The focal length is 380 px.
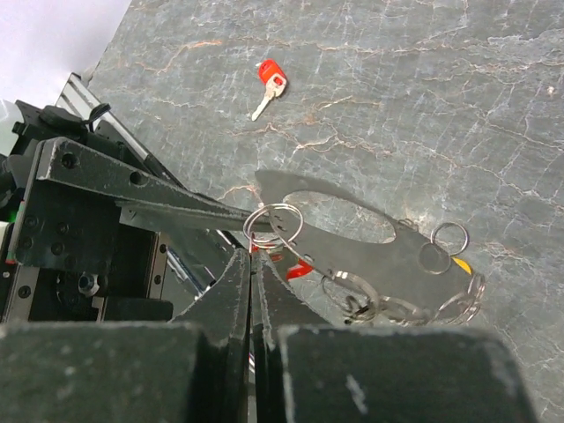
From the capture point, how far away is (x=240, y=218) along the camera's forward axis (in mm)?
193

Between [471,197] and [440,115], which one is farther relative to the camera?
[440,115]

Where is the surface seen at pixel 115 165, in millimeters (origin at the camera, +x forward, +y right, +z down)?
(183, -83, -23)

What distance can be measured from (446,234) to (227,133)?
0.816ft

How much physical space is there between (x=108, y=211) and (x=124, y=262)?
3.5 centimetres

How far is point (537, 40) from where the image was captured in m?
0.27

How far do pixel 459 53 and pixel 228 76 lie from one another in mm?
245

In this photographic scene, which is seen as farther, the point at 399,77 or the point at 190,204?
the point at 399,77

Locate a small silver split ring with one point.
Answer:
[272,221]

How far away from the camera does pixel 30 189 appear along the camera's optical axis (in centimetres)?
16.4

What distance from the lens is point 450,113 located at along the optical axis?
11.34 inches

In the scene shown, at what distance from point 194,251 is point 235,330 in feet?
1.12

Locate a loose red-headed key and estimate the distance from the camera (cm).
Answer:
(270, 78), 39.1 cm

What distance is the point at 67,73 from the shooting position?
69.7cm

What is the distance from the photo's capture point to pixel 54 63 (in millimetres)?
673

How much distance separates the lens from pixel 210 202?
0.633ft

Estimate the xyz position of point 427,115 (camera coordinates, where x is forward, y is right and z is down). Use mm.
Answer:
(297, 110, -73)

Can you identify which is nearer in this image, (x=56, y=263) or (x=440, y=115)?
(x=56, y=263)

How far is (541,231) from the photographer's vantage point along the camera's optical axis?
9.51 inches
